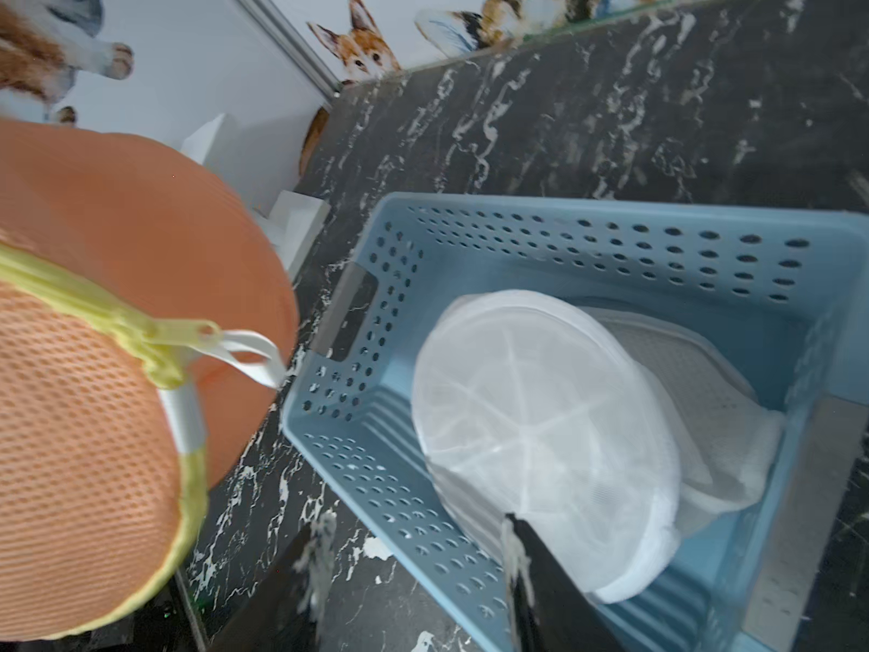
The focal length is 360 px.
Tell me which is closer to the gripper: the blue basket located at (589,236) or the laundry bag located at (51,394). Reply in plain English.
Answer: Go with the laundry bag.
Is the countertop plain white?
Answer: No, it is dark with white marble-like veining.
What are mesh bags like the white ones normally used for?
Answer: Protecting delicate laundry in the wash
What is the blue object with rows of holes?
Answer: A plastic basket
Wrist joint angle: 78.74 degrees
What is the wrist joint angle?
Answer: The wrist joint angle is 78.74 degrees.
